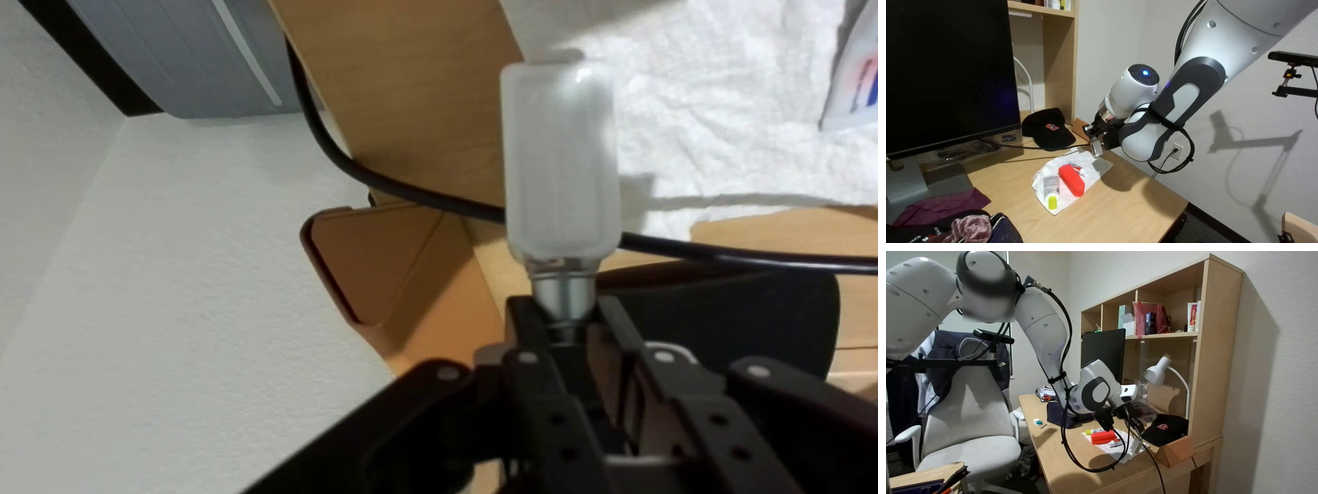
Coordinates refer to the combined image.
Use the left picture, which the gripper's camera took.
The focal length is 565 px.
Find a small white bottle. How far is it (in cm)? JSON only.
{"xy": [561, 163], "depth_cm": 15.1}
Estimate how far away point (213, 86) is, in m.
0.894
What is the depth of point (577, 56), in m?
0.177
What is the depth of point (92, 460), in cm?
75.2
